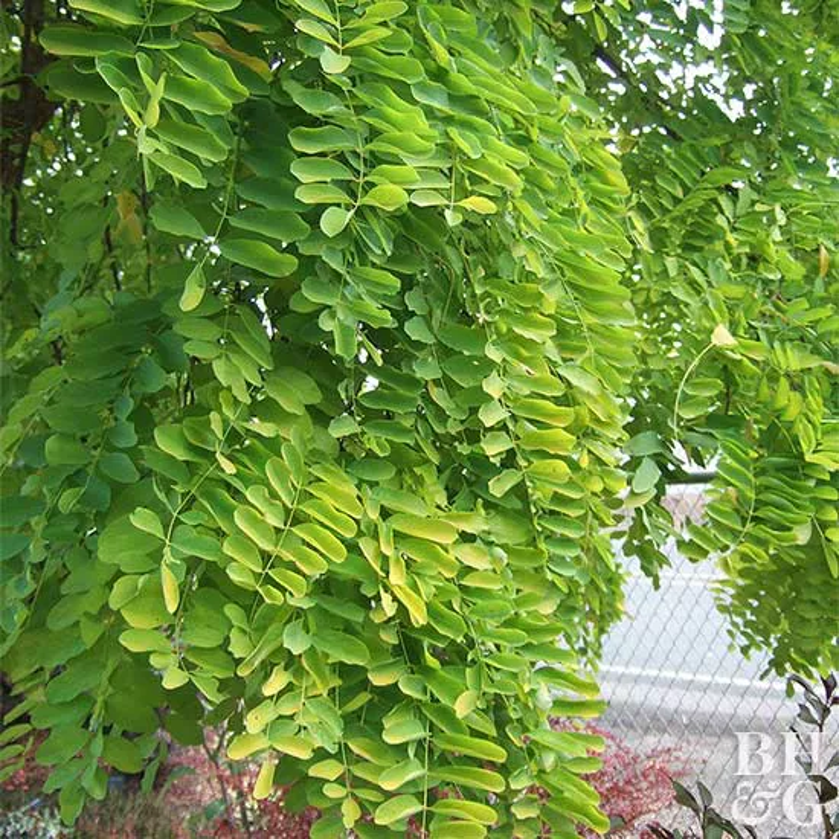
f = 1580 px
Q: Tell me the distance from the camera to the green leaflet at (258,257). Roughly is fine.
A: The camera is 0.85 m from the green leaflet at (258,257).
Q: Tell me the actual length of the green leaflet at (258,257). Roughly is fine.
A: Somewhere around 0.04 m.
